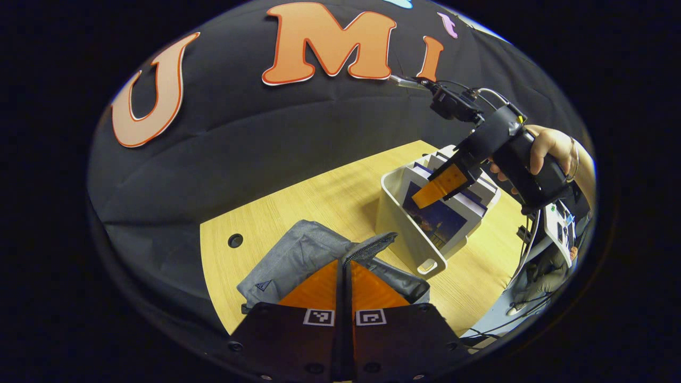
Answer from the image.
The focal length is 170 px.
more remote of the surface at (399,284) and the surface at (397,258): The surface at (397,258).
nearer to lens (the surface at (380,142) / the surface at (249,223)): The surface at (249,223).
camera range to the surface at (218,220): 48.8 centimeters.
sensor-to-surface at (342,117) distance: 46.7 centimeters.
